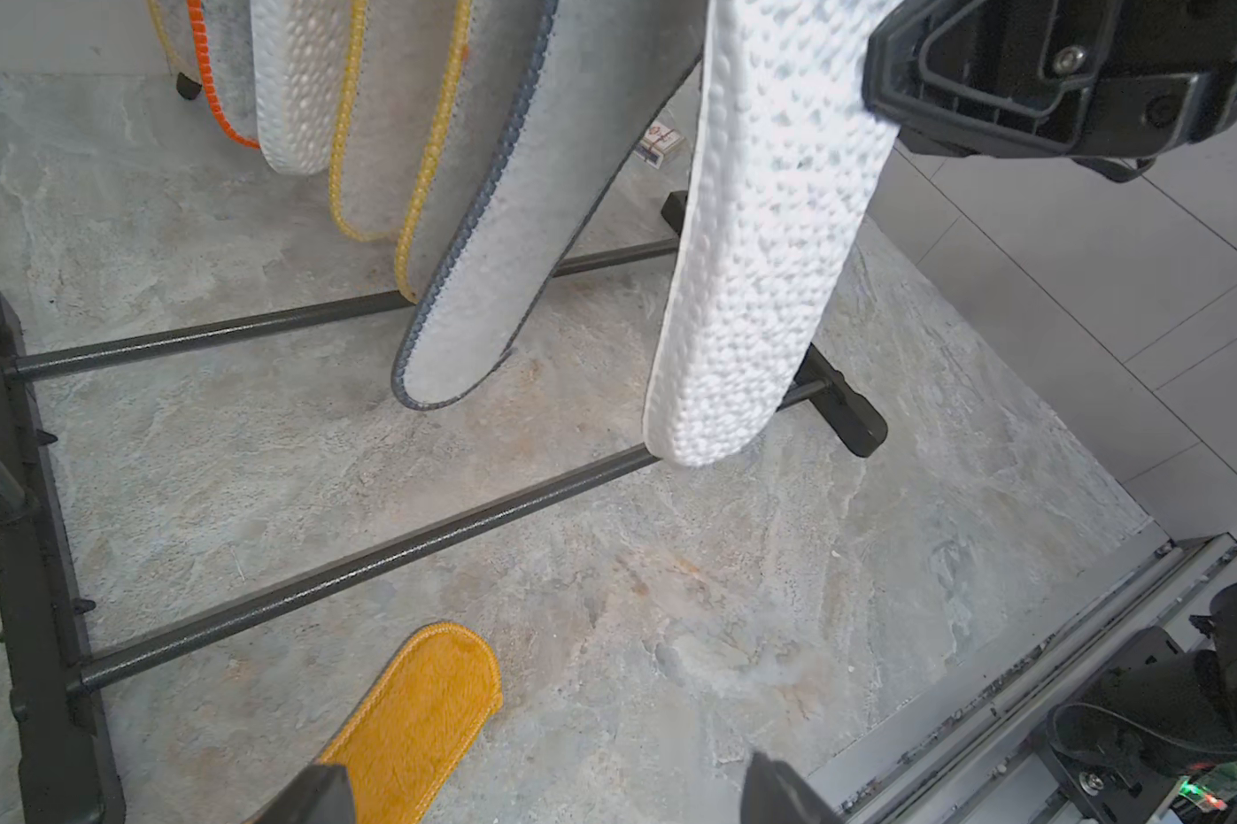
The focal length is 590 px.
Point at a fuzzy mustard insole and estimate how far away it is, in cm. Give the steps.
Location: (400, 745)
Endpoints: (329, 745), (429, 806)
Apparent size = √((429 − 329)² + (806 − 745)²) = 117 px
True size ≈ 5.6 cm
Depth = focal length × true size ÷ apparent size = 590 × 5.6 ÷ 117 = 28.2 cm
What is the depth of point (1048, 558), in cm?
51.8
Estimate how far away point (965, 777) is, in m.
0.383
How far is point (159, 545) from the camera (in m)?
0.321
